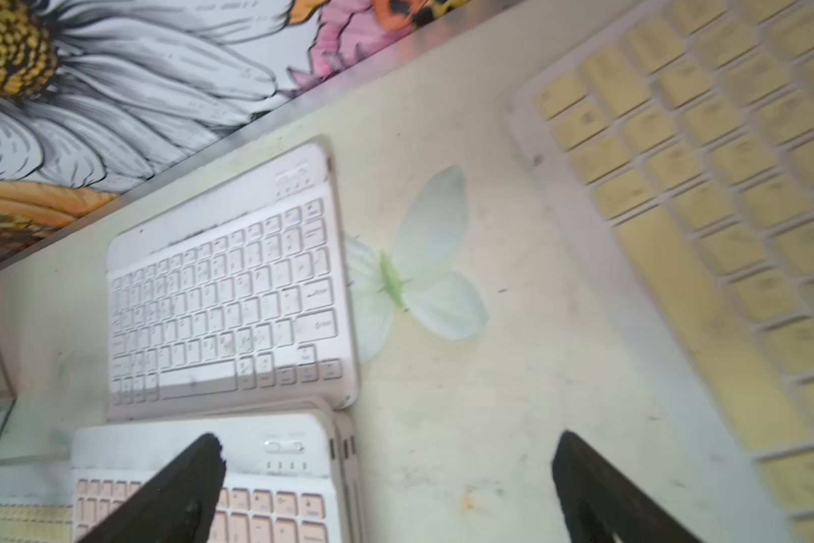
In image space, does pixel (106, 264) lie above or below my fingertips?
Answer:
above
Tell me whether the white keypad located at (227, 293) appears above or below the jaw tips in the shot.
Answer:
above
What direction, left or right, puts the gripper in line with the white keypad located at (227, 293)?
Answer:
left
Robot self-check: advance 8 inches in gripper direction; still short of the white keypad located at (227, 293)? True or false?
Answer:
false
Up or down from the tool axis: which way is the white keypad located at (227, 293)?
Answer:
down
